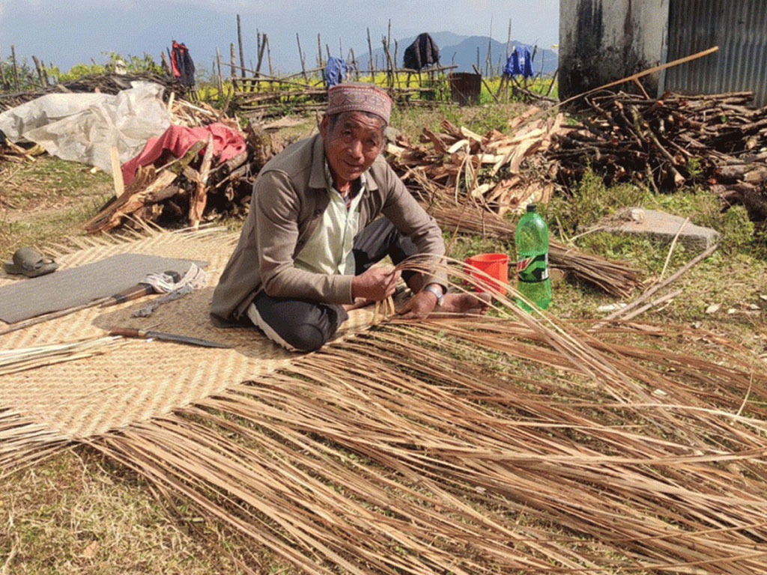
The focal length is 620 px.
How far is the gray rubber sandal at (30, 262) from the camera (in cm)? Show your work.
Endpoints: (4, 263), (55, 271)
True size ≈ 26.8 cm
Size in pixels = √((55 − 4)² + (271 − 263)²) = 52 px
Depth = focal length × true size / size in pixels = 620 × 26.8 / 52 = 319.5 cm
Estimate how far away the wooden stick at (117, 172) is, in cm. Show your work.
Endpoints: (113, 146), (120, 196)
True size ≈ 38.3 cm
Size in pixels = √((120 − 113)² + (196 − 146)²) = 50 px
Depth = focal length × true size / size in pixels = 620 × 38.3 / 50 = 474.9 cm
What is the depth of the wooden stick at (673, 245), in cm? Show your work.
Endpoints: (688, 217), (658, 280)
True size ≈ 35.1 cm
Size in pixels = √((688 − 658)² + (280 − 217)²) = 70 px
Depth = focal length × true size / size in pixels = 620 × 35.1 / 70 = 310.9 cm
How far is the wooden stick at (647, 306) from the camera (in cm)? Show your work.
Endpoints: (620, 319), (682, 290)
True size ≈ 29.7 cm
Size in pixels = √((682 − 620)² + (319 − 290)²) = 68 px
Depth = focal length × true size / size in pixels = 620 × 29.7 / 68 = 270.8 cm
